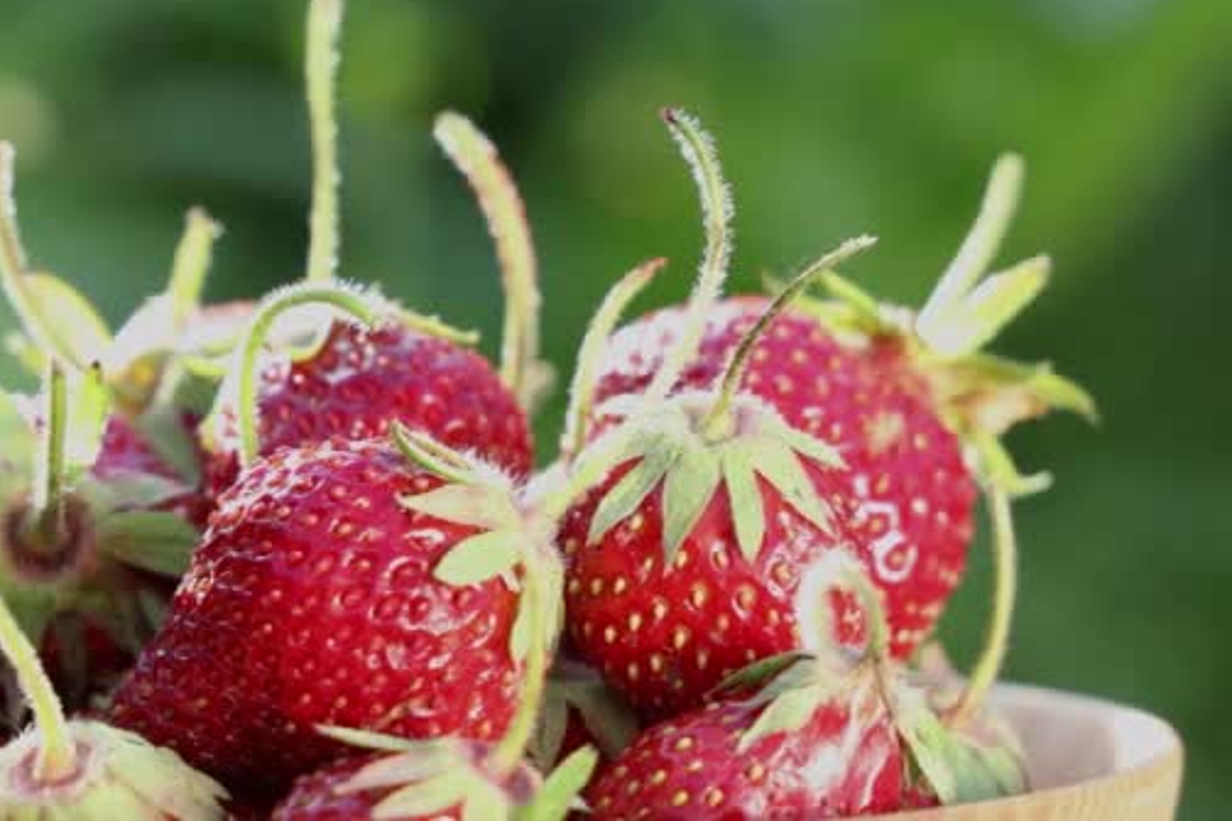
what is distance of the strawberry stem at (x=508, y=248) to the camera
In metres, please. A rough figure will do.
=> About 0.40m from the camera.
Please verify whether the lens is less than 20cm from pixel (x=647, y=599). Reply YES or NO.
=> NO
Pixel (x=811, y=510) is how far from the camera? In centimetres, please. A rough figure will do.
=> Depth: 35cm.
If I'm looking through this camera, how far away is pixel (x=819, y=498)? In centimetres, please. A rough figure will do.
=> It's roughly 36cm from the lens.
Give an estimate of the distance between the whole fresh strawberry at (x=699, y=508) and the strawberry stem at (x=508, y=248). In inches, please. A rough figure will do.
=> Roughly 2in.
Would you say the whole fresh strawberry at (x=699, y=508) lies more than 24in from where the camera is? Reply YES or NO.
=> NO
